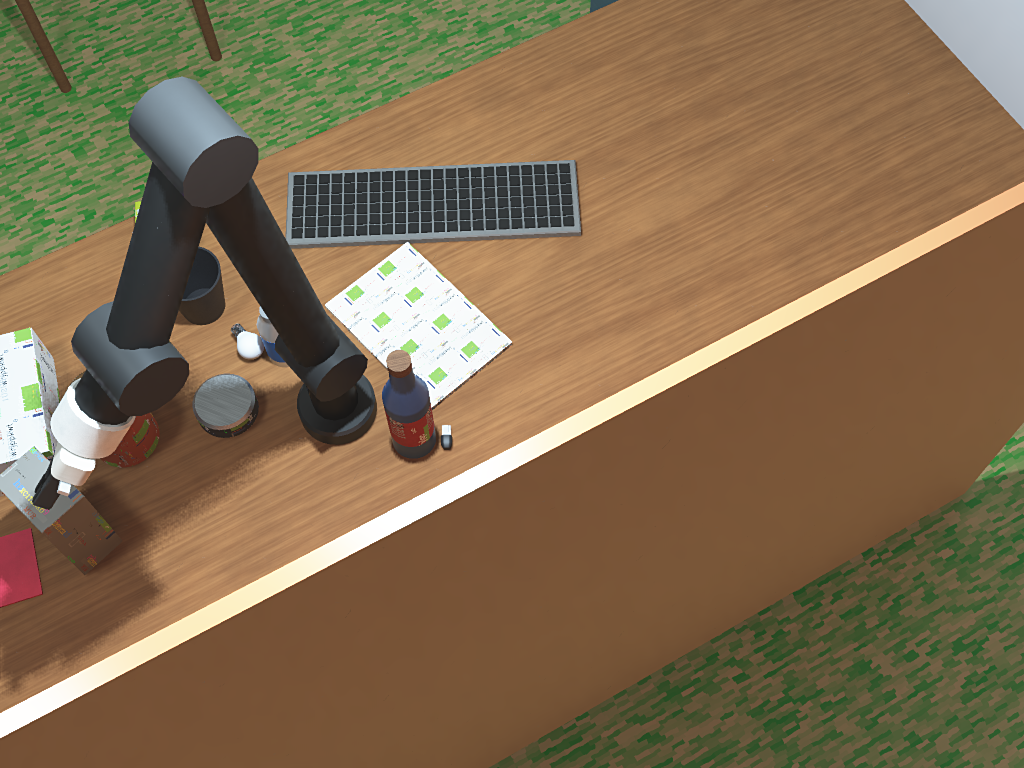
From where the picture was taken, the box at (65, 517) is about 5 feet away.
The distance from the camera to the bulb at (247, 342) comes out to 6 feet.
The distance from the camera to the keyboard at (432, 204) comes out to 6 feet.
